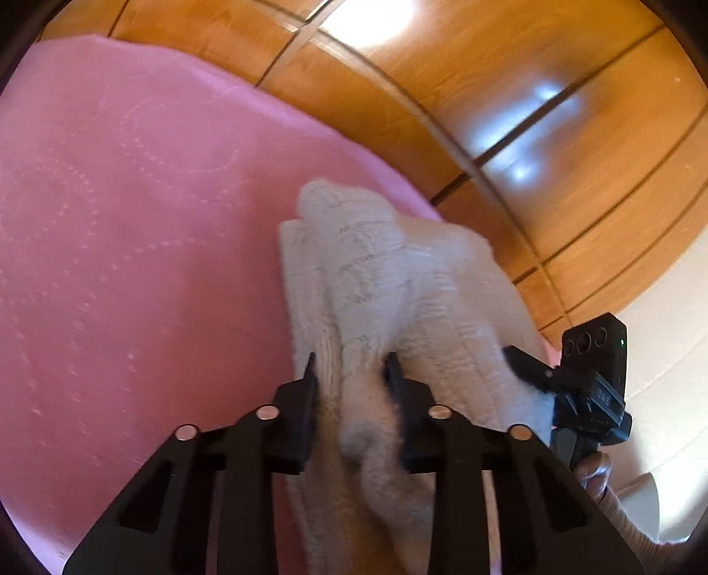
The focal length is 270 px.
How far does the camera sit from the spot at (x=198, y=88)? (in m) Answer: 0.199 metres, roughly.
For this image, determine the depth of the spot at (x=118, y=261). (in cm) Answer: The camera is 8.2 centimetres from the spot at (x=118, y=261).
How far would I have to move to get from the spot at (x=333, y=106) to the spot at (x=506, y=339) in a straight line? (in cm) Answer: Around 41.8 centimetres, point to point.
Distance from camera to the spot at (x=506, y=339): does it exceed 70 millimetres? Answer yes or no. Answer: Yes.
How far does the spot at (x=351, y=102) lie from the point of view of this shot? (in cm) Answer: 36.6 centimetres or so.
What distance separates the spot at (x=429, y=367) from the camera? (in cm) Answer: The camera is 12.3 centimetres from the spot at (x=429, y=367).
